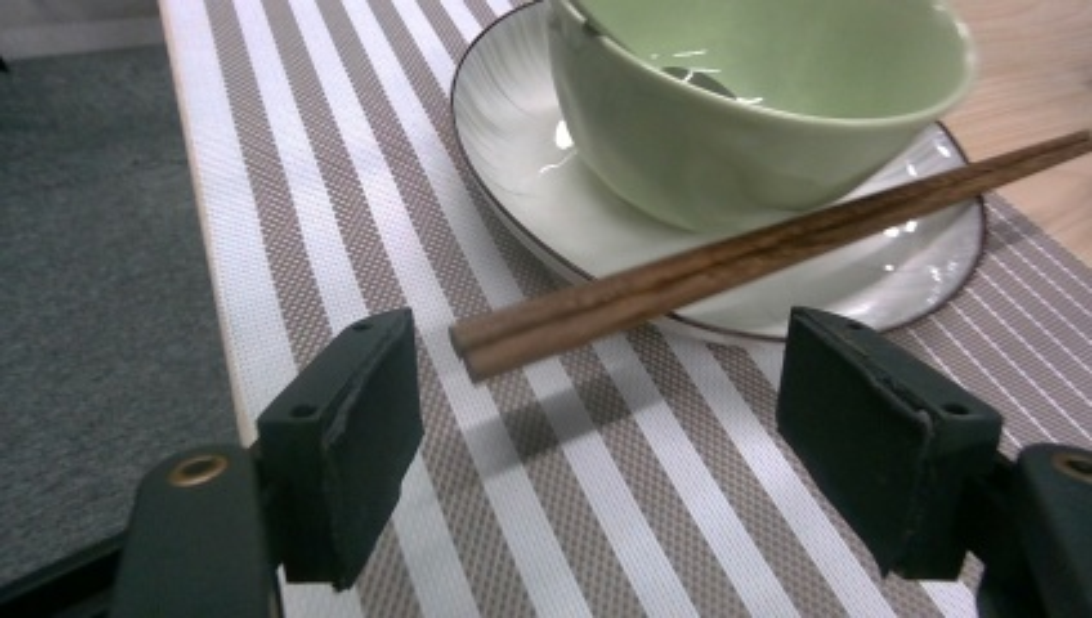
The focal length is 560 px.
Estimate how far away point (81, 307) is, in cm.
86.9
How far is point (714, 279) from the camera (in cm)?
14.0
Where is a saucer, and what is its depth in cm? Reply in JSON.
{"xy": [889, 276], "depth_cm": 17.9}
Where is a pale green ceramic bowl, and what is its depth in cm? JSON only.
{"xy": [843, 70], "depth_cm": 19.6}
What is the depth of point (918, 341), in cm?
18.8
